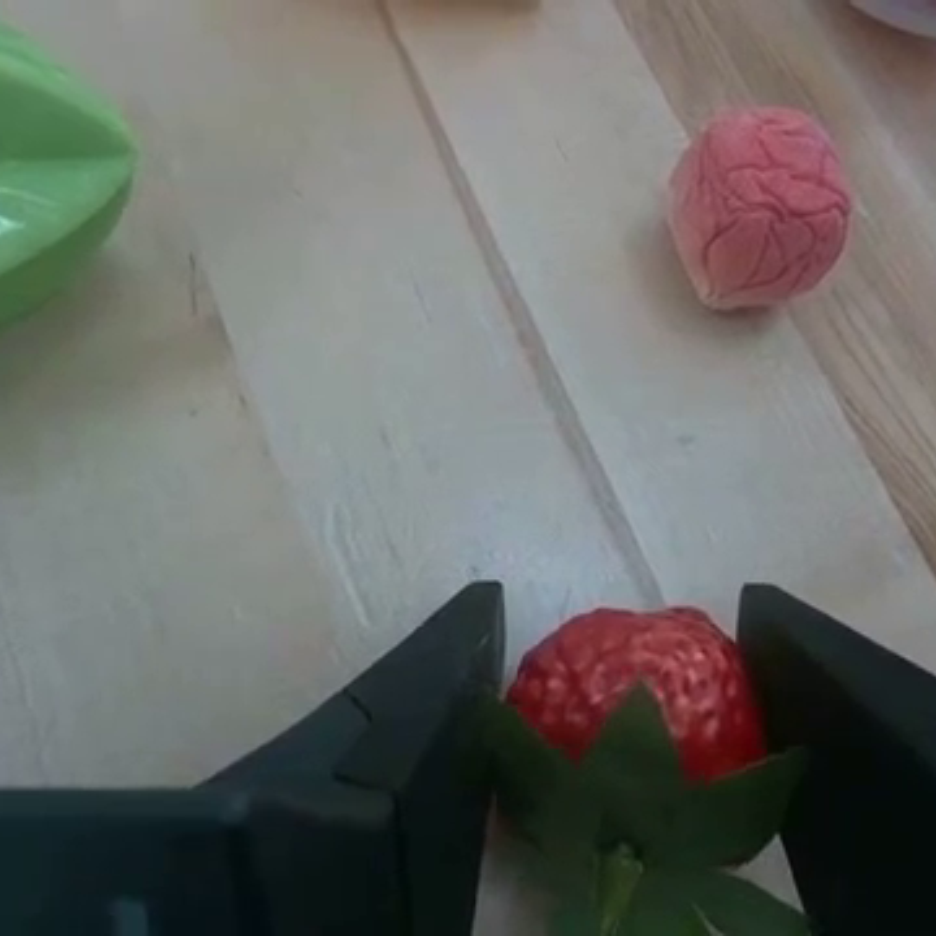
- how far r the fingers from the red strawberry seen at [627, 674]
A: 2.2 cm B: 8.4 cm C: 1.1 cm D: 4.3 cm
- A
